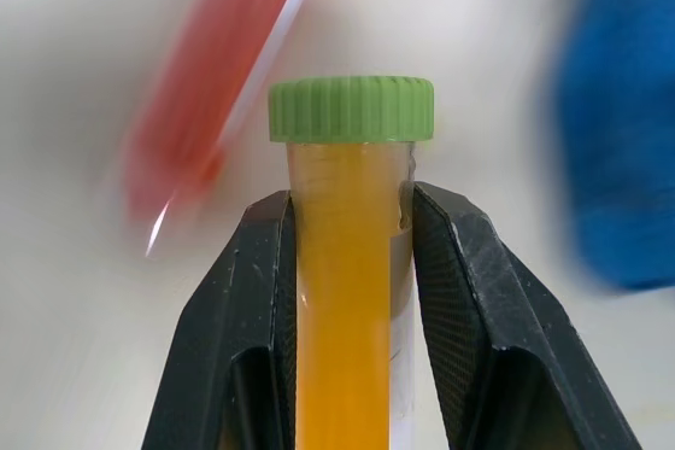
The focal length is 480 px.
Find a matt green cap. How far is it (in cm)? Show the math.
Location: (350, 109)
Opposite edges: (269, 109), (433, 109)
Size in the image = 433 − 269 = 164 px
Physical size ≈ 3.0 cm
Distance = focal length × physical size ÷ size in the image = 480 × 3.0 ÷ 164 = 8.8 cm
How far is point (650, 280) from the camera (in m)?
0.151
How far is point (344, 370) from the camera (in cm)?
9.2
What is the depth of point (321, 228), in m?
0.089
